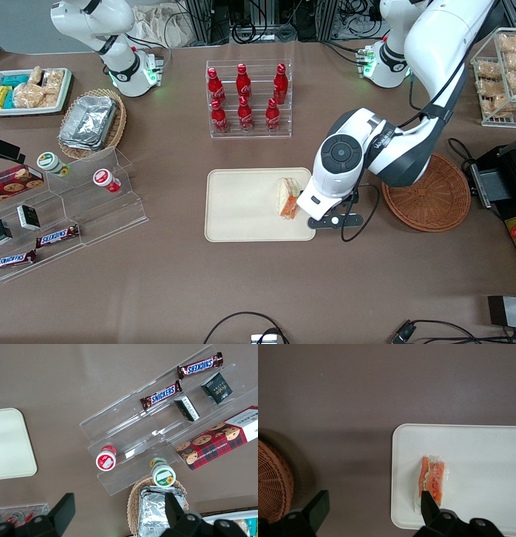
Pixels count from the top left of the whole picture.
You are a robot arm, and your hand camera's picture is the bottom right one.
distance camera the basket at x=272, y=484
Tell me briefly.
0.400 m.

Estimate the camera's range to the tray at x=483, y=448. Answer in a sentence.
Its depth is about 0.354 m.

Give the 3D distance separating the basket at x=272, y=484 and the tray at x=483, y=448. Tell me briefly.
Approximately 0.527 m.

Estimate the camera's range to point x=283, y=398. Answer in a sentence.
The depth is 0.377 m.

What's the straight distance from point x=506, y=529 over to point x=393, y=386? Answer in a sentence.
It's about 0.438 m.

